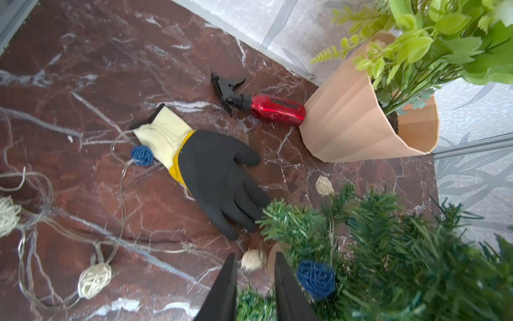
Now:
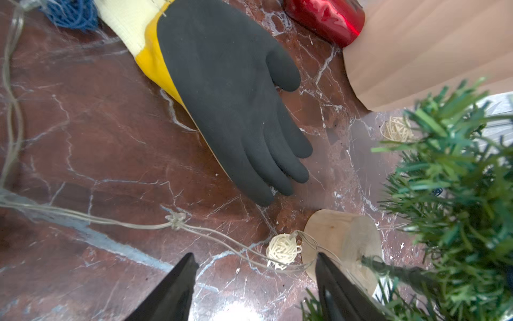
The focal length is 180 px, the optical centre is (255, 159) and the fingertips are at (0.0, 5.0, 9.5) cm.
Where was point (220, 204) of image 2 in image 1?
[212, 239]
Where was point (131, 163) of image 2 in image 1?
[167, 221]
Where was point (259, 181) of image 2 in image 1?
[230, 228]
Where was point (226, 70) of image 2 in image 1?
[211, 170]
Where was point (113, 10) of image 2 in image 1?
[158, 152]
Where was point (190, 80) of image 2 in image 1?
[192, 182]
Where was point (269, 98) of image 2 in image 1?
[236, 178]
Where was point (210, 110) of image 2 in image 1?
[202, 194]
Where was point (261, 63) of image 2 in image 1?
[231, 161]
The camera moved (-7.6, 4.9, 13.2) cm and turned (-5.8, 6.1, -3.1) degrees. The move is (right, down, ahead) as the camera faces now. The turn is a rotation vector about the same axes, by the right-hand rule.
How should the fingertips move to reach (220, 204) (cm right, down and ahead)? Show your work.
Match in image 1: (212, 239)
Lens distortion: small
Without the rotation = (212, 239) rotated by (5.8, -6.1, 3.1) degrees = (189, 217)
Disparity in x = 189 - 220 = -31 px
Pixels from centre = 189 - 255 = -66 px
Depth = (focal length * move right - pixels from centre * move ahead) / disparity = (180 * (-7.6) - (-66) * 13.2) / (-31) = (-1368 - (-871.2)) / (-31) = -496.8 / (-31) = 16.0 cm
Right of the camera ~ -3.1 cm
Down from the camera ~ 3.8 cm
From the fingertips = (right, down, depth) - fingertips = (-3.1, 3.8, 16.0) - (0.0, 5.0, 9.5) = (-3.1, -1.2, 6.5) cm
Would the fingertips close on that exact spot? no
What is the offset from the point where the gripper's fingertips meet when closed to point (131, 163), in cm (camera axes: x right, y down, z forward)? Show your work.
Match in image 1: (167, 221)
Lens distortion: small, but non-square pixels can throw off triangulation
Depth ~ 12.8 cm
Right of the camera = (x - centre x) * depth / focal length = (131 - 255) * 12.8 / 180 = -8.8 cm
Down from the camera = (y - centre y) * depth / focal length = (163 - 159) * 12.8 / 180 = 0.3 cm
From the fingertips = (right, down, depth) - fingertips = (-8.8, 0.3, 12.8) - (0.0, 5.0, 9.5) = (-8.8, -4.7, 3.3) cm
Would the fingertips close on that exact spot? no
